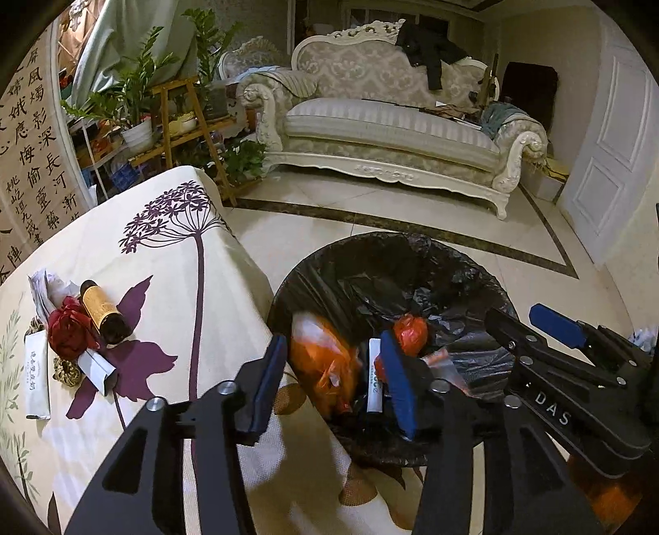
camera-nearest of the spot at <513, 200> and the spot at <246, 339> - The spot at <246, 339>
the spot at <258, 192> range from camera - 1.39 metres
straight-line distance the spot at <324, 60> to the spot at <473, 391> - 2.10 metres
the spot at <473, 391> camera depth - 0.20 metres
